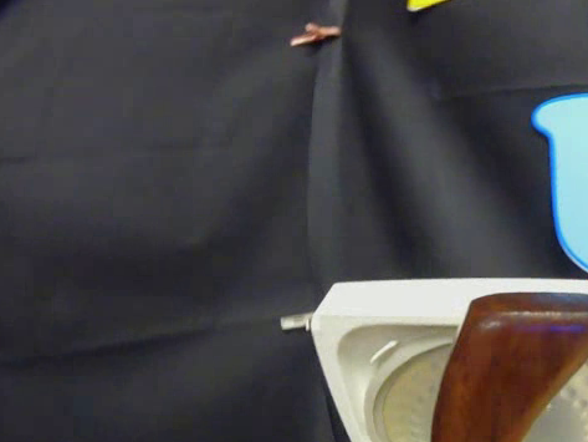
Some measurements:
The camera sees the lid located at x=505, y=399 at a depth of 6.4 cm.
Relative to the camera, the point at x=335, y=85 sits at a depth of 85.4 cm.
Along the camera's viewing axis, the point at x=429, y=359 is 20.8 cm out.
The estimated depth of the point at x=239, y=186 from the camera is 96.4 cm.
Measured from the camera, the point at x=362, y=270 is 81.2 cm away.
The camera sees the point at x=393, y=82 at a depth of 73.3 cm.
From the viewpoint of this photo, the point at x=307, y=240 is 93.9 cm away.
